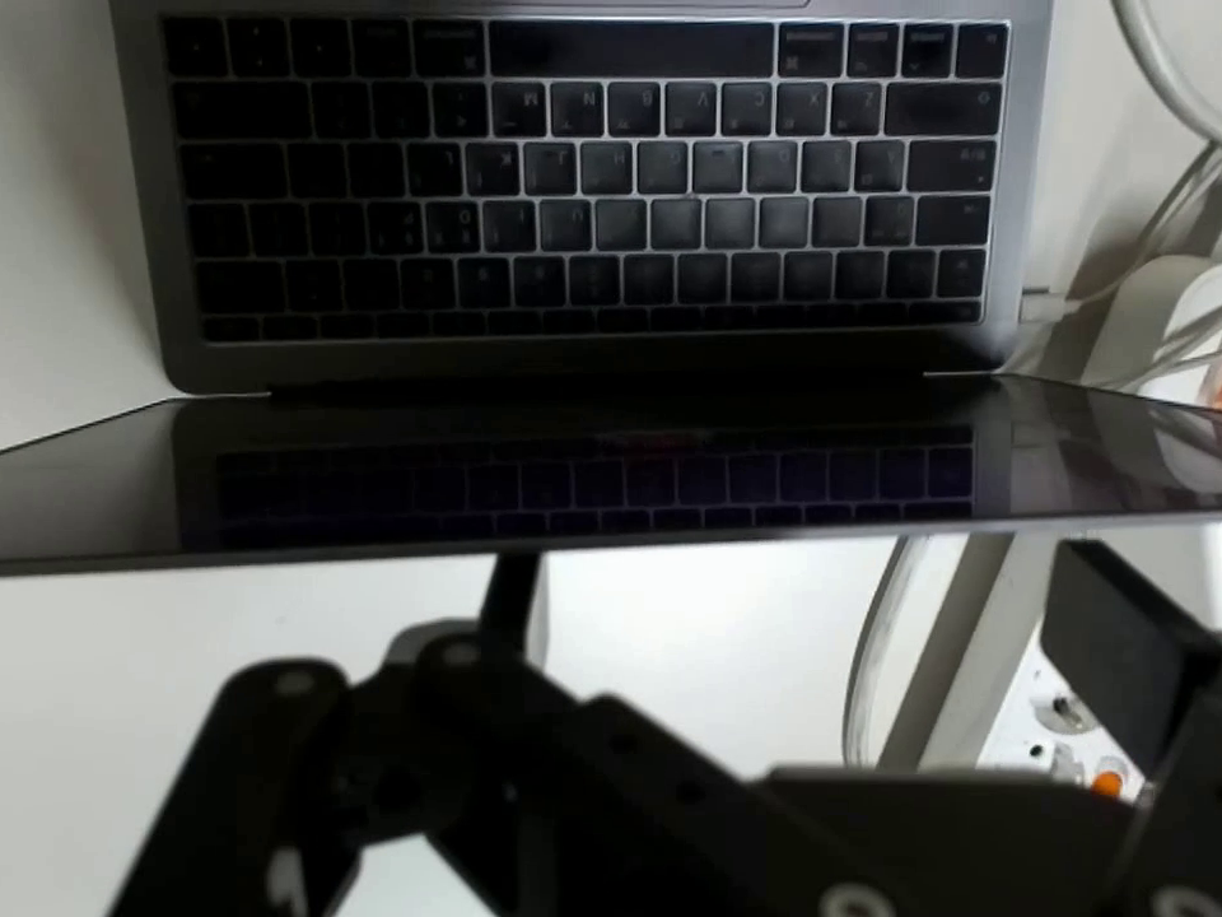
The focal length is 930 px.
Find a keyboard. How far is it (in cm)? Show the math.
Position in the image: (467, 176)
Edge pixels: (181, 179), (993, 186)
Size in pixels = √((993 - 181)² + (186 - 179)²) = 812 px
True size ≈ 27.5 cm
Depth = focal length × true size / size in pixels = 930 × 27.5 / 812 = 31.5 cm
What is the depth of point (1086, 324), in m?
0.354
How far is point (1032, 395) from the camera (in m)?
0.293
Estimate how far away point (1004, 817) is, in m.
0.091
